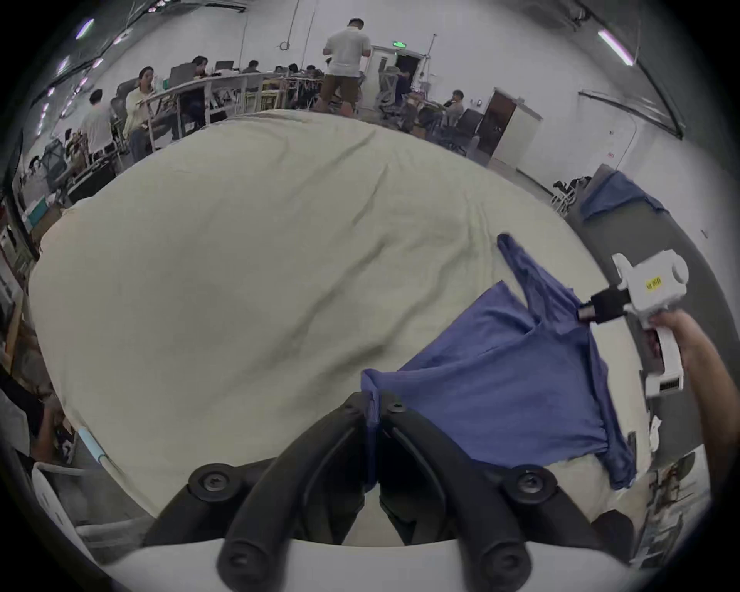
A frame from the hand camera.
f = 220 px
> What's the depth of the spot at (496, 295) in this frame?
308 millimetres
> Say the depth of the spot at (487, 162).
4199 millimetres
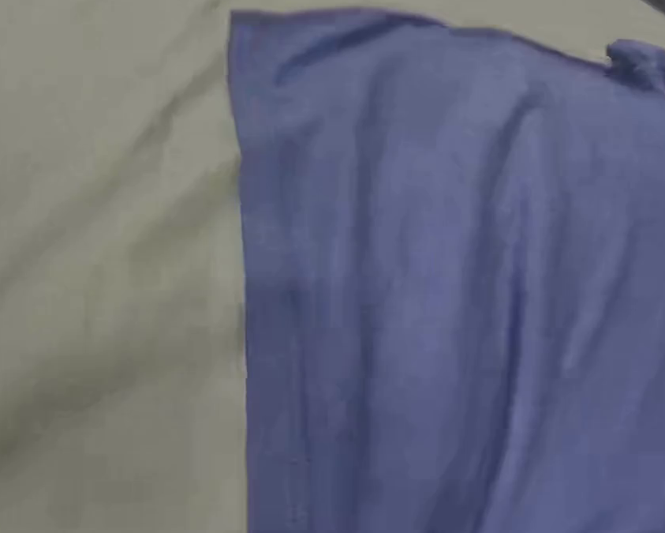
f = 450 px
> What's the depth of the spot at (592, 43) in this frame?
442 millimetres
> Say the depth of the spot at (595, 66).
386 millimetres
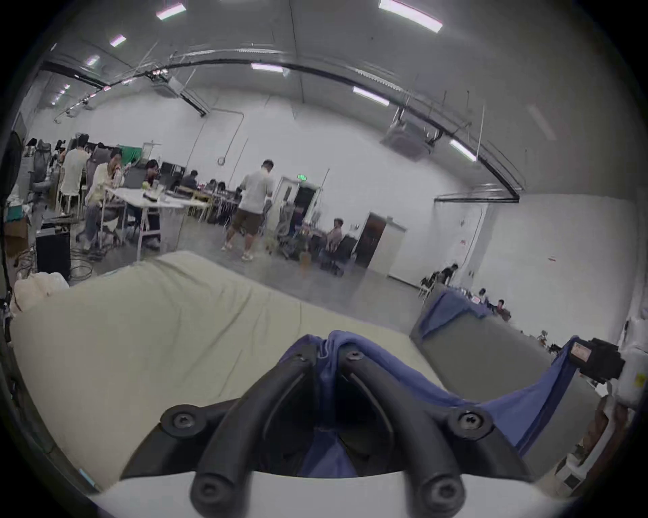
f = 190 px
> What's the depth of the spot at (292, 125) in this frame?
6251 millimetres
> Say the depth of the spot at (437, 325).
1118 millimetres
